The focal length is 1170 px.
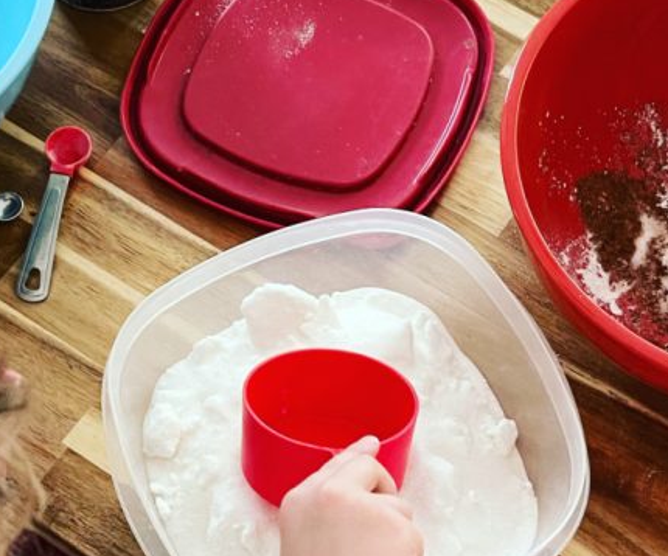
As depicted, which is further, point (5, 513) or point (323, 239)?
point (323, 239)

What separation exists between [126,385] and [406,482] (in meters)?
0.20

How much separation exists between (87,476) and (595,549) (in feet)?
1.09

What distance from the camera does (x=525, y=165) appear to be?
78 cm

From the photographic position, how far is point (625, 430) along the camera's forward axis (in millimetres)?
783

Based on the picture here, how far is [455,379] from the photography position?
31.6 inches

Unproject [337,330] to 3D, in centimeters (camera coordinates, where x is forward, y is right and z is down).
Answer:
(81, 0, 4)

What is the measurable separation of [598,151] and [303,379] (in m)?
0.27

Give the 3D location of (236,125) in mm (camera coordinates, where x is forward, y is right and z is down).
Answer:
(874, -72, -113)

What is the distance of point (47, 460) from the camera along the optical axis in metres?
0.76

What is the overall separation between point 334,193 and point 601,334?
246 millimetres

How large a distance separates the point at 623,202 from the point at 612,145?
4 centimetres

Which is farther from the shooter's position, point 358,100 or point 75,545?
point 358,100

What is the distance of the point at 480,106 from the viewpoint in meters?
0.88

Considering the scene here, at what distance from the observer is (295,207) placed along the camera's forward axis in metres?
0.85

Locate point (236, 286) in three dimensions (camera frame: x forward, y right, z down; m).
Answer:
(0.82, -0.07, 0.01)

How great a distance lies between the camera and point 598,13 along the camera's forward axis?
2.63ft

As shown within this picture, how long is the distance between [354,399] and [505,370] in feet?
0.36

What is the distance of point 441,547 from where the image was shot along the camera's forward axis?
746 millimetres

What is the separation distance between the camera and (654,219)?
847mm

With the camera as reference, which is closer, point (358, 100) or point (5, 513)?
point (5, 513)
